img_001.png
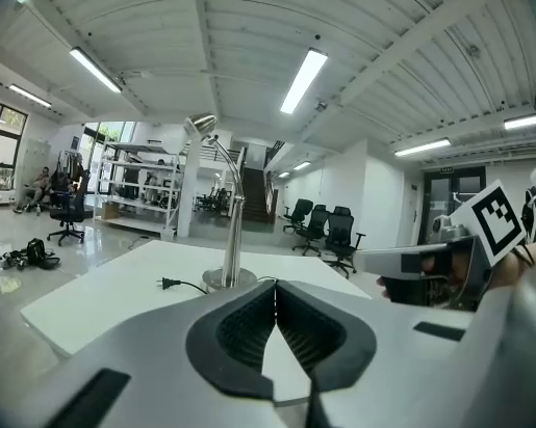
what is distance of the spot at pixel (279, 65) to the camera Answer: 155 cm
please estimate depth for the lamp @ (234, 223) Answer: 38 cm
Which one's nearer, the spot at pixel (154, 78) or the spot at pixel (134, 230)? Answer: the spot at pixel (154, 78)
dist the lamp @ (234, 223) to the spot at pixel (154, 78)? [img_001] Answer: 319 cm
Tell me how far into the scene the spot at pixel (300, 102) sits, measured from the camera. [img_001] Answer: 179 cm
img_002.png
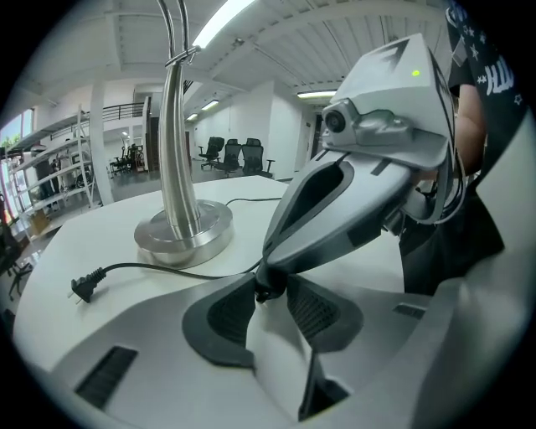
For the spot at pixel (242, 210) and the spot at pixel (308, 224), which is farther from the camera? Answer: the spot at pixel (242, 210)
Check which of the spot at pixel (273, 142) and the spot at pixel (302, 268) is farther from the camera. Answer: the spot at pixel (273, 142)
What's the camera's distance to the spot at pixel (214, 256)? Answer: 15 cm
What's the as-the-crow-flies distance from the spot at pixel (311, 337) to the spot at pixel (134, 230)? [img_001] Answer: 368 cm
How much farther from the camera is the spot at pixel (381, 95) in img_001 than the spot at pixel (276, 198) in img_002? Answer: 127 cm
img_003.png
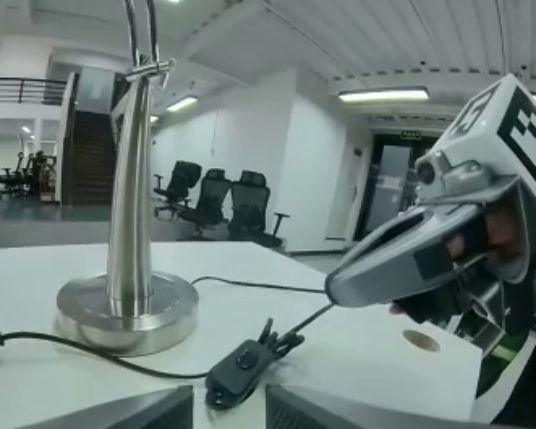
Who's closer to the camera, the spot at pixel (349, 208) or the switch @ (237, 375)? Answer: the switch @ (237, 375)
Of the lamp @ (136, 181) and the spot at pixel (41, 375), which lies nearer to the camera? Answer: the spot at pixel (41, 375)
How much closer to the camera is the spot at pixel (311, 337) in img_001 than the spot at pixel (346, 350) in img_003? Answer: 17 cm
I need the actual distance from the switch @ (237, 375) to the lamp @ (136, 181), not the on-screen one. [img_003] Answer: 18 cm
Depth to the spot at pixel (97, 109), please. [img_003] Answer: 375 cm
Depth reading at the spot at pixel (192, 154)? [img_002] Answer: 405 cm
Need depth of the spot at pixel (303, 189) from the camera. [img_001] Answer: 492 cm
